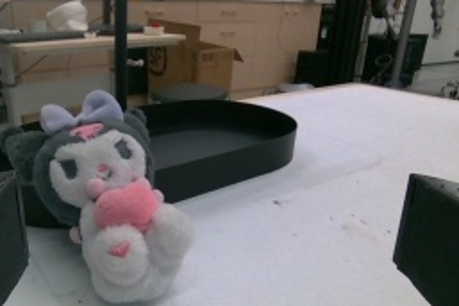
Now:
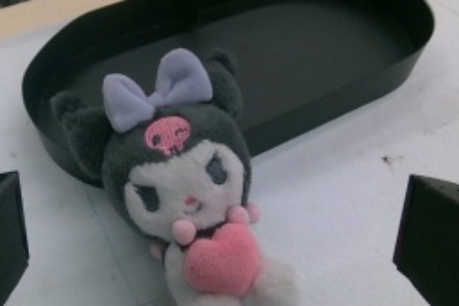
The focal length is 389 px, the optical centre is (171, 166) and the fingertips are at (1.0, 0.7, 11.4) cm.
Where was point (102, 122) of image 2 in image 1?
[38, 138]
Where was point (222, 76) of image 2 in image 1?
[133, 119]
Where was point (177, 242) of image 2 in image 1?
[90, 197]
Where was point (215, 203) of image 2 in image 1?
[122, 171]
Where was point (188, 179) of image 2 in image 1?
[101, 151]
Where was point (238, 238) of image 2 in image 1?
[140, 187]
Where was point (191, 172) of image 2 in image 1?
[103, 146]
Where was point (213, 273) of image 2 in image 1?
[117, 204]
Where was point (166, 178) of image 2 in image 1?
[84, 150]
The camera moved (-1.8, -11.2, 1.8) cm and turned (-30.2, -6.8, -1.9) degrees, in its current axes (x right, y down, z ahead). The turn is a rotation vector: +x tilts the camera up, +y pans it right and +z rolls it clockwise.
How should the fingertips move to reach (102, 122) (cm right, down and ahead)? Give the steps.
Same point in image 1: (38, 138)
Lens distortion: small
Corrected for the turn = (38, 138) rotated by (30.2, 6.8, 1.9) degrees = (72, -99)
Disparity in y = -99 − 122 = -221 px
Pixels from centre = -99 − 166 = -265 px
Depth = (focal length × move down − pixels from centre × move ahead) / disparity = (389 × (-11.2) − (-265) × 1.8) / (-221) = (-4356.8 − (-477)) / (-221) = -3879.8 / (-221) = 17.6 cm
Right of the camera = (x − centre x) × depth / focal length = (102 − 171) × 17.6 / 389 = -3.1 cm
Down from the camera = (y − centre y) × depth / focal length = (122 − 166) × 17.6 / 389 = -2.0 cm
Offset = (right, down, depth) − fingertips = (-3.1, -2.0, 17.6) − (1.0, 0.7, 11.4) = (-4.1, -2.7, 6.2) cm
Between the fingers? no
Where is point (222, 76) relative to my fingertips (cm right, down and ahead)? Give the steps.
Same point in image 1: (133, 119)
Lens distortion: small
Corrected for the turn = (133, 119) rotated by (30.2, 6.8, 1.9) degrees = (183, -128)
Disparity in y = -128 − 76 = -204 px
Pixels from centre = -128 − 166 = -294 px
Depth = (focal length × move down − pixels from centre × move ahead) / disparity = (389 × (-11.2) − (-294) × 1.8) / (-204) = (-4356.8 − (-529.2)) / (-204) = -3827.6 / (-204) = 18.8 cm
Right of the camera = (x − centre x) × depth / focal length = (222 − 171) × 18.8 / 389 = 2.5 cm
Down from the camera = (y − centre y) × depth / focal length = (76 − 166) × 18.8 / 389 = -4.3 cm
Offset = (right, down, depth) − fingertips = (2.5, -4.3, 18.8) − (1.0, 0.7, 11.4) = (1.5, -5.0, 7.4) cm
Between the fingers? no
